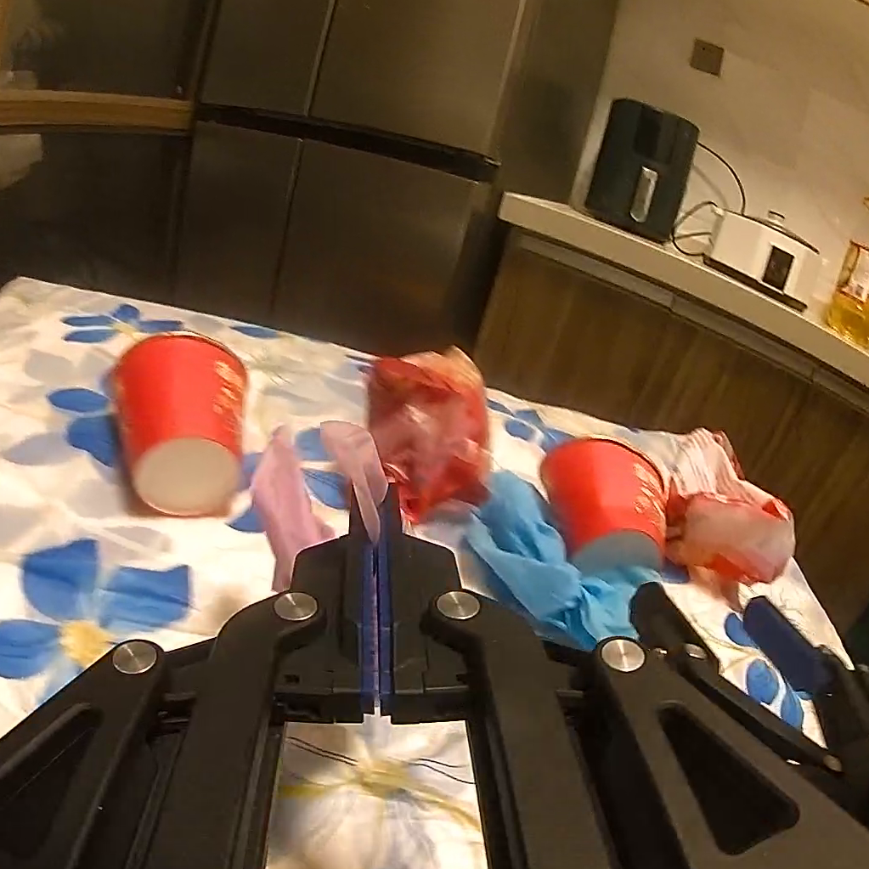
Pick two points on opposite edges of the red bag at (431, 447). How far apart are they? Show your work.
True size ≈ 8.0 cm
Edge pixels: (419, 353), (439, 504)
Size in pixels = √((439 − 419)² + (504 − 353)²) = 152 px
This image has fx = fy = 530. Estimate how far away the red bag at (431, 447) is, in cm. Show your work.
Depth = focal length × true size ÷ size in pixels = 530 × 8.0 ÷ 152 = 27.9 cm
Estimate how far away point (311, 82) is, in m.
0.862
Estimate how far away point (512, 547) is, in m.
0.238
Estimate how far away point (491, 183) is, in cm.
80.8
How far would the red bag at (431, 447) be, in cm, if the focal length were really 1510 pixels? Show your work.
Depth = focal length × true size ÷ size in pixels = 1510 × 8.0 ÷ 152 = 79.5 cm
